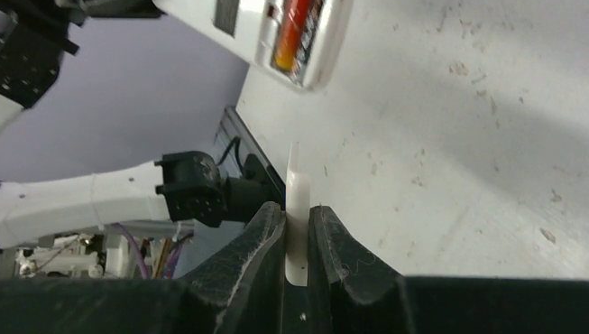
1. What distance separates point (297, 96) from the camera in inches?
21.9 inches, roughly.
2. Is point (82, 238) less than 30 inches from the camera?
Nope.
3. What's the depth to point (127, 179) in inches?
Estimated at 19.2 inches.
4. Between point (127, 179) and point (9, 97), what's the distance in inches?
About 6.6 inches, straight-line.
5. Work out how far point (371, 272) is from the camera's viewpoint. Answer in inches.
Around 3.2 inches.
6. Point (371, 272) from point (533, 47), distance in inches?
Straight line: 10.1 inches.
7. By how much does the camera's distance to point (9, 97) exceed its distance to point (533, 47) in inches?
Around 3.3 inches, I think.
